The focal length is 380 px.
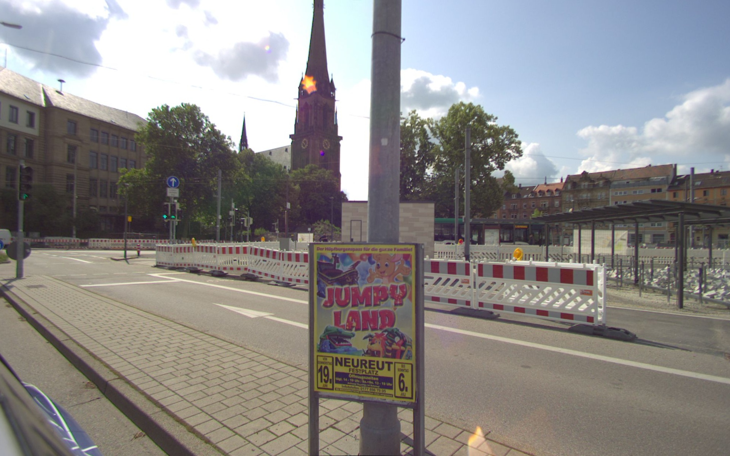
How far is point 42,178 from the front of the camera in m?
55.7

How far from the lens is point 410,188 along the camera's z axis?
189 ft

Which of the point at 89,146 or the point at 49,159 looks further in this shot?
the point at 89,146

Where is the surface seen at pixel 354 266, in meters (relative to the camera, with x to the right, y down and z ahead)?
(-0.12, 1.00, 9.75)

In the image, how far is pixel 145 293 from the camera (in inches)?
376

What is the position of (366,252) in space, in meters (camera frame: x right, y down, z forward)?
(0.29, 0.97, 14.95)

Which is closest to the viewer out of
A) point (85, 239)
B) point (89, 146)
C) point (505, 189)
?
point (85, 239)

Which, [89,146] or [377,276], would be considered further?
[89,146]

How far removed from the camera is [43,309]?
668 centimetres

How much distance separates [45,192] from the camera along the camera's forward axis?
49157 millimetres

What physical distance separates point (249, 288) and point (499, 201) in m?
47.4

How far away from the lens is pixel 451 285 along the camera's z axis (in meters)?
13.5

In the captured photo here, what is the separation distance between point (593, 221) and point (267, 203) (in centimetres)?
5524

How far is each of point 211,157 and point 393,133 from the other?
57401 millimetres

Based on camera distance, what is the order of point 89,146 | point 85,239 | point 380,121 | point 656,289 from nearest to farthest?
point 380,121
point 656,289
point 85,239
point 89,146

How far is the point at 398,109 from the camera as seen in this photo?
2.15 metres

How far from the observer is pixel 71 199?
51496 millimetres

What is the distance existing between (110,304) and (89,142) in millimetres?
67506

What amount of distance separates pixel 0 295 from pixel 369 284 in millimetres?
9118

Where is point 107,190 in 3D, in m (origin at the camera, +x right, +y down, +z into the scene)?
(-42.71, -5.96, 64.19)

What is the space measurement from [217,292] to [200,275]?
571 centimetres

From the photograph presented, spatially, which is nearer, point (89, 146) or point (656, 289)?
point (656, 289)

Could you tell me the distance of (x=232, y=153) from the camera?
5662 centimetres
